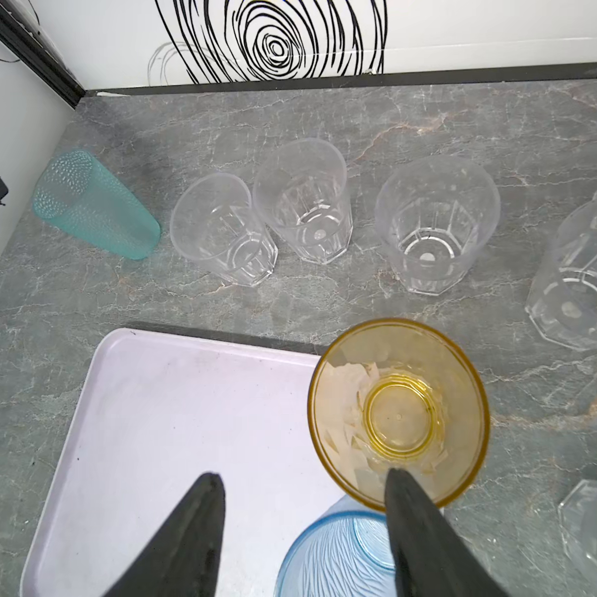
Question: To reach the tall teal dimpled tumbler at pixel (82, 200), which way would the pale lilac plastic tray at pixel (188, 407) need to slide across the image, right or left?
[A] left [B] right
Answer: [A] left

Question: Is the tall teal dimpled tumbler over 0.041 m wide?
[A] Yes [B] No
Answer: [A] Yes

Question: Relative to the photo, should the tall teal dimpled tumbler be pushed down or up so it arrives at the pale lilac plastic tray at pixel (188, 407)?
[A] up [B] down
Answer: [B] down

